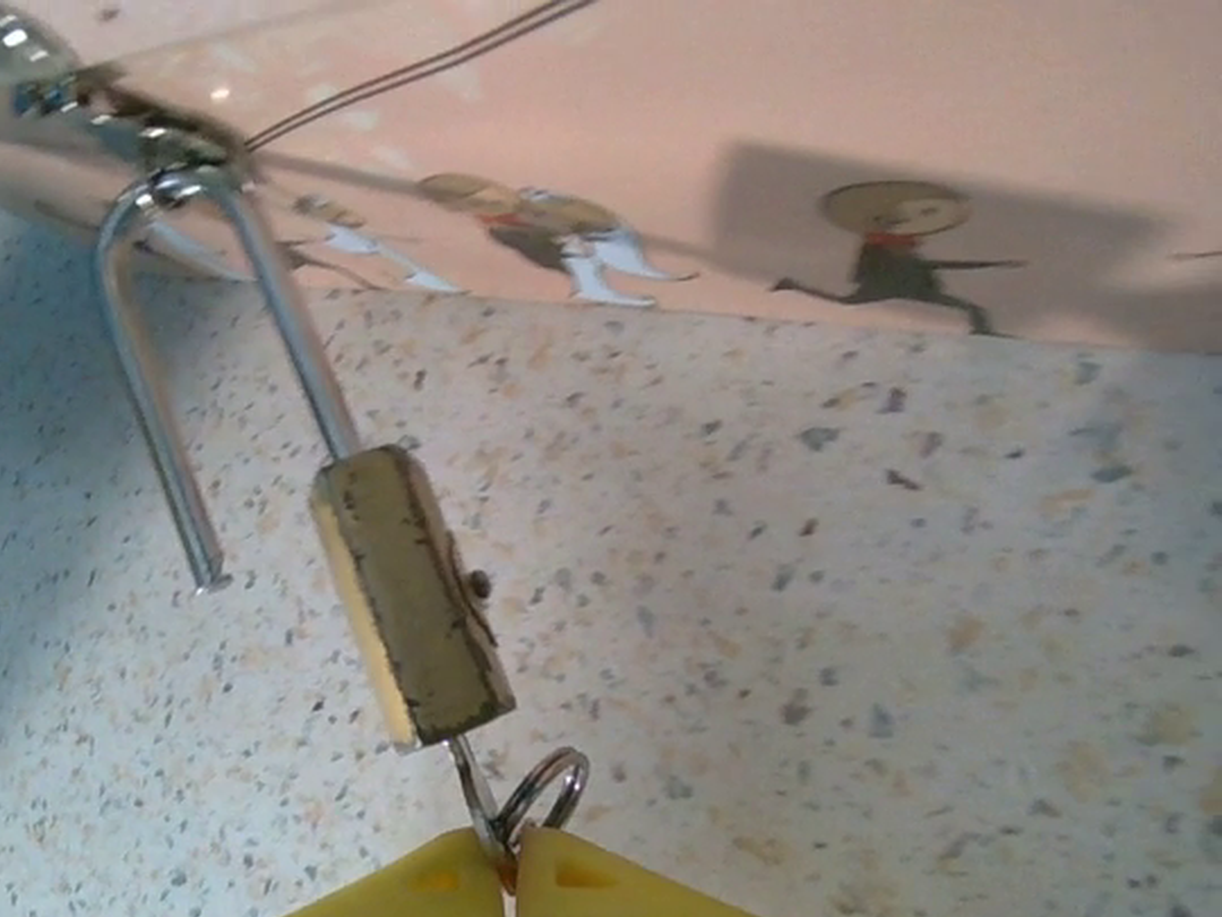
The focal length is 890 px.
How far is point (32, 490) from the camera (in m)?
0.236
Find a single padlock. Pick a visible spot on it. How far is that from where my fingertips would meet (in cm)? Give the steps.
Where the fingertips would meet: at (514, 881), depth ≈ 9.3 cm
Single padlock: at (412, 594), depth ≈ 7.9 cm
Forward = object depth − fingertip depth = 7.9 − 9.3 = -1.4 cm
Right of the fingertips ≈ -0.9 cm
Down from the fingertips ≈ -3.1 cm
Distance = √(forward² + right² + down²) = √((-1.4)² + (-0.9)² + (-3.1)²) = 3.5 cm
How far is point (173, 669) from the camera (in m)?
0.184
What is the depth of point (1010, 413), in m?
0.100
